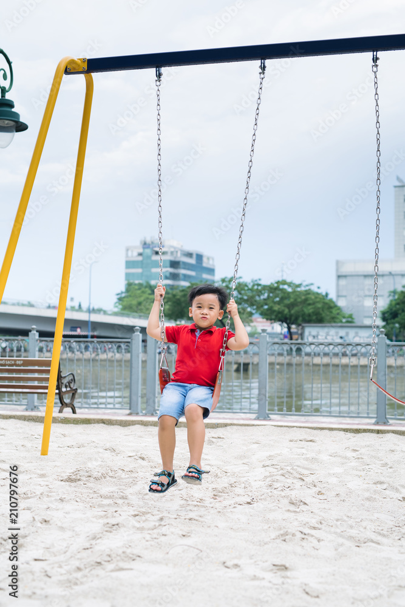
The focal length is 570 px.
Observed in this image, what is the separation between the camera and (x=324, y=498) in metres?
3.79

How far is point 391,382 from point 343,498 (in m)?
22.5

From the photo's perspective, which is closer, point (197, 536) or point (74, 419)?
point (197, 536)

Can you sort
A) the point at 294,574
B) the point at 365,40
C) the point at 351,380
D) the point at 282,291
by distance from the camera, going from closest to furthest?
1. the point at 294,574
2. the point at 365,40
3. the point at 351,380
4. the point at 282,291

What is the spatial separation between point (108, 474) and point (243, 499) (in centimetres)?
112

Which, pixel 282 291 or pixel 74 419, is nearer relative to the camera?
pixel 74 419

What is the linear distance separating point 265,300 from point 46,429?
4318cm

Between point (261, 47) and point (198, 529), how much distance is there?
12.1 feet

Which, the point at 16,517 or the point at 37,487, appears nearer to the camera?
the point at 16,517

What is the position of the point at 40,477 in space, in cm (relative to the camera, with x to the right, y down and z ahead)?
(-119, 128, 416)

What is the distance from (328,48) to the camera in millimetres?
4574

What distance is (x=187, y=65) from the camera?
4.76 meters

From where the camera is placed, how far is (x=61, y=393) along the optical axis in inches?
303

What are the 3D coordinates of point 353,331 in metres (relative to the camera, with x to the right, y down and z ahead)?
(15.84, 2.96, 59.34)

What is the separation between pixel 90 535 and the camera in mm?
2861

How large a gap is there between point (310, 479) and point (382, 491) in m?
0.55

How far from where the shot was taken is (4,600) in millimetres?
2189

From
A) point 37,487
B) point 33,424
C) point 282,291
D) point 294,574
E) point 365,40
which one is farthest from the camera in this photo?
point 282,291

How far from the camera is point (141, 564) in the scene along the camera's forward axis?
252 centimetres

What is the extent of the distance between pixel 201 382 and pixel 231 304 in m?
0.60

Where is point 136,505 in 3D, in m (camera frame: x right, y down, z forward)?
(-0.40, 1.23, 3.45)

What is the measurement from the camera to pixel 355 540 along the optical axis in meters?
2.95

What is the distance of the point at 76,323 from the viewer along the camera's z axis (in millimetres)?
48531
